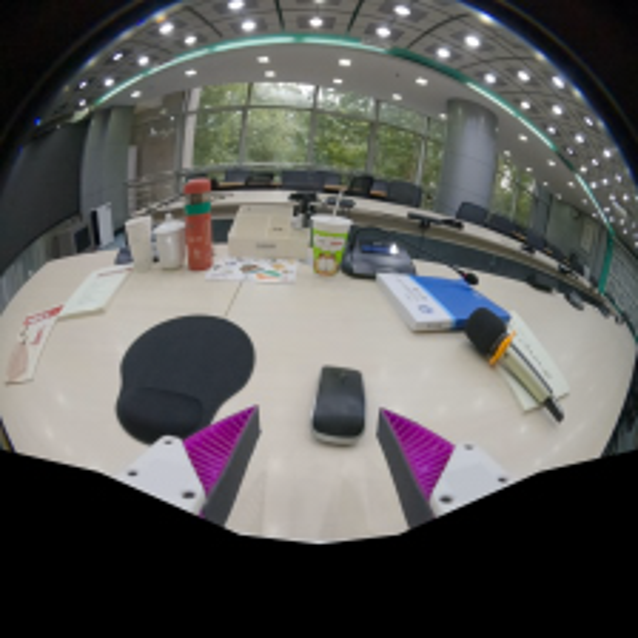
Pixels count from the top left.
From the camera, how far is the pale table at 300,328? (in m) Roughly 0.404m.
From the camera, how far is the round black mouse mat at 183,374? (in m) Roughly 0.285m.
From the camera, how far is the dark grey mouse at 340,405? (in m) Roughly 0.251m.
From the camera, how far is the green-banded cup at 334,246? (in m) Roughly 0.522m.
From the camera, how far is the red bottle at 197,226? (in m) Roughly 0.499m.
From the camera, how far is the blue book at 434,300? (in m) Roughly 0.488m.
